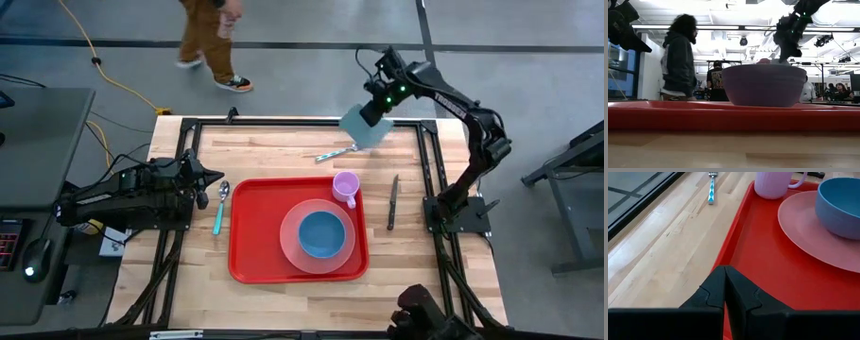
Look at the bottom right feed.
Measured sideways from the fingers, the position of the blue bowl @ 852,205 is 0.319 m right.
The depth of the blue bowl @ 852,205 is 0.402 m.
